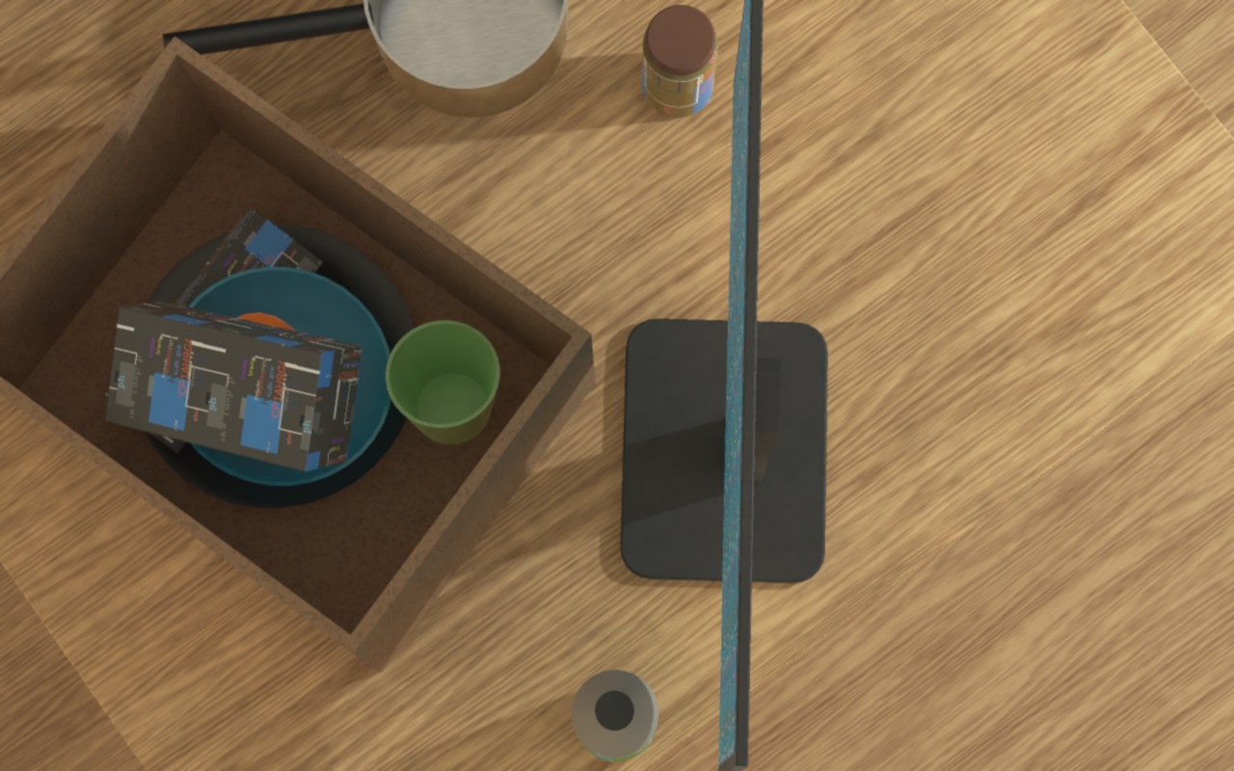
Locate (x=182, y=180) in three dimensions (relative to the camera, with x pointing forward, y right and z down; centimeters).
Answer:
(221.6, -37.1, -17.5)

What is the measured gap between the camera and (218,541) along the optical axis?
1944 mm

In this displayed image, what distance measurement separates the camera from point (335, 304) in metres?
2.100

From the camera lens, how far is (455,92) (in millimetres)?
2145

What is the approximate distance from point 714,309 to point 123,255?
50.4 centimetres

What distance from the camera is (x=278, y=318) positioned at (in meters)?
2.047

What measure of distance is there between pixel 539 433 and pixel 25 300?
1.381ft

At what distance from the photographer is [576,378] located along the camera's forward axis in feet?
6.739

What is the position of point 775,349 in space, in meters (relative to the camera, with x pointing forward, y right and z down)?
(2.180, 0.133, -0.030)

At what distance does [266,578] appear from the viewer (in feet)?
6.361

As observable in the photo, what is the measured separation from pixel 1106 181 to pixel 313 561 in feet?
2.441

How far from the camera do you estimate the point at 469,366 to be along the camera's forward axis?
6.965 ft

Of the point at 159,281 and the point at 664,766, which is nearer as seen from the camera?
the point at 159,281

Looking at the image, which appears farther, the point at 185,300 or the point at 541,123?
the point at 541,123

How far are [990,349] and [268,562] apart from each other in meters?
0.631

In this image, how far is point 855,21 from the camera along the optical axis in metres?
2.240

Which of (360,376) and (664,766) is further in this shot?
(664,766)
